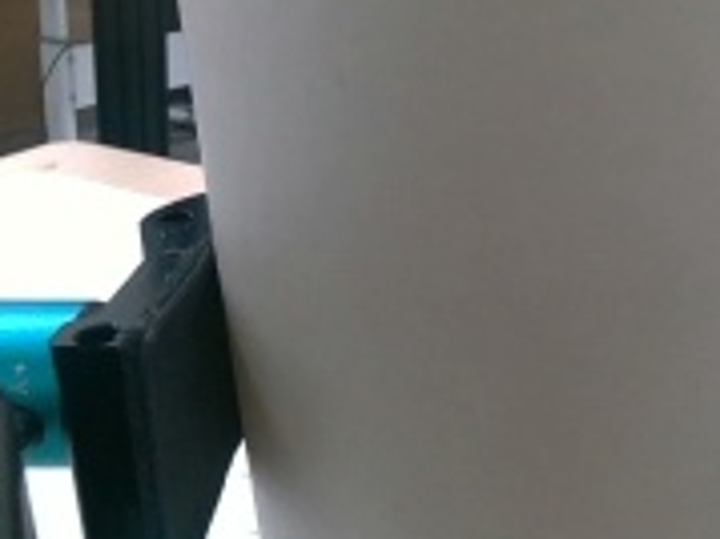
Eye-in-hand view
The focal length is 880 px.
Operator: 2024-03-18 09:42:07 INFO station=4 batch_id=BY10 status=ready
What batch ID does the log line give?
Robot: The log line gives the batch ID as BY10.
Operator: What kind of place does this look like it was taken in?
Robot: It looks like an indoor space with a bright, pale surface in the background.
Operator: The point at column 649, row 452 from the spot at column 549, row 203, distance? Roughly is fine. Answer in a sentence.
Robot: Going straight from the point at column 649, row 452 to the spot at column 549, row 203 covers 25 mm.
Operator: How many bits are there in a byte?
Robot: Eight bits.
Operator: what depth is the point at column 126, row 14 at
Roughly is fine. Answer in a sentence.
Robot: From the lens, the point at column 126, row 14 is about 1306 mm away.
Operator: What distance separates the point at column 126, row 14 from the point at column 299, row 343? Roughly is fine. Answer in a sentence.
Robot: distance from the point at column 126, row 14 to the point at column 299, row 343 is roughly 1330 mm
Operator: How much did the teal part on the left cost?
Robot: The photo can't show its price.
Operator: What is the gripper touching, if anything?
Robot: A large, plain grey object with a smooth surface.
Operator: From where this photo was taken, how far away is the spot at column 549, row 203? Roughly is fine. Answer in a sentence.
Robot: In this image, the depth of the spot at column 549, row 203 is roughly 61 mm.
